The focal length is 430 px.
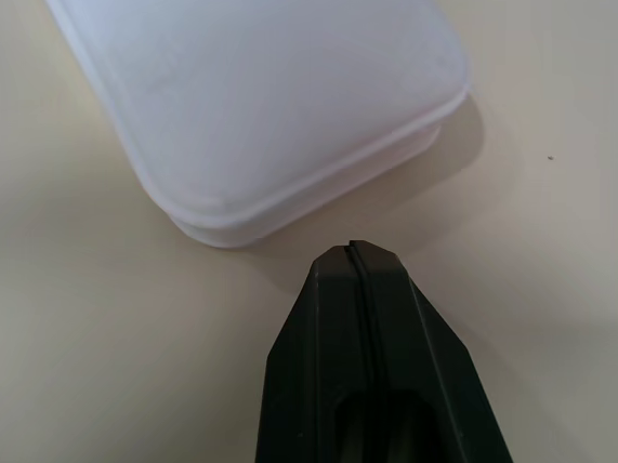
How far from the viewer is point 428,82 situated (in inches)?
3.53

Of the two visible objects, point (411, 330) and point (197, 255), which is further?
point (197, 255)

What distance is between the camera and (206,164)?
8.2cm

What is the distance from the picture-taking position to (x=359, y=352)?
0.061 m

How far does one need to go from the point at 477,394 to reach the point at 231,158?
59mm

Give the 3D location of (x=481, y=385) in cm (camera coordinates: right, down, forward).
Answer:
(2.5, 2.2, 6.1)

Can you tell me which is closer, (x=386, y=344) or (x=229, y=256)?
(x=386, y=344)

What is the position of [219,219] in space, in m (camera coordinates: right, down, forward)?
(-0.017, -0.002, 0.081)

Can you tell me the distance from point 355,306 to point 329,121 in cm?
3.9

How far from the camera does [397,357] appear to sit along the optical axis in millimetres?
60

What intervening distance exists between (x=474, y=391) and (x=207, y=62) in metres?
0.079

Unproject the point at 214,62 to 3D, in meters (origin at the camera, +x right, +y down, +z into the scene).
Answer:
(-0.020, -0.036, 0.089)

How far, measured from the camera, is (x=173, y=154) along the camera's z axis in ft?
0.272

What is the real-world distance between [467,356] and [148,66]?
0.269 ft

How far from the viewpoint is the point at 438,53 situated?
0.092 meters

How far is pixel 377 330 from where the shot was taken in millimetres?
63

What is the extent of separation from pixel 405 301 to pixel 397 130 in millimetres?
38

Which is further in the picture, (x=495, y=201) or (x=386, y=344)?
(x=495, y=201)

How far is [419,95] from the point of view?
0.089 meters

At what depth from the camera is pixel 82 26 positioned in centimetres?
9.2
